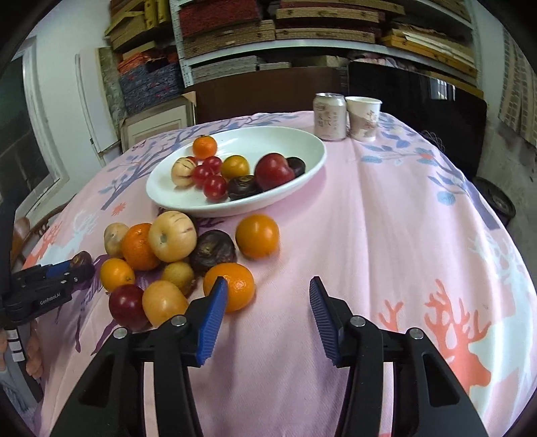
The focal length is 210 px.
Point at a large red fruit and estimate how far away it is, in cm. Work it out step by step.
Position in the image: (273, 172)
Opposite edges: (255, 178), (287, 163)
Apparent size = √((287 − 255)² + (178 − 163)²) = 35 px
Actual size ≈ 3.5 cm
Depth = focal length × actual size ÷ apparent size = 210 × 3.5 ÷ 35 = 21.0 cm
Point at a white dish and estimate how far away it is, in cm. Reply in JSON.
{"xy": [252, 143], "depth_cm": 35.6}
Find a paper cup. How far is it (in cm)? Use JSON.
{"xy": [364, 110], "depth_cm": 30.4}
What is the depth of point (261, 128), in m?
0.360
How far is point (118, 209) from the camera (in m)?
0.278
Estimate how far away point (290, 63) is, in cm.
91.8
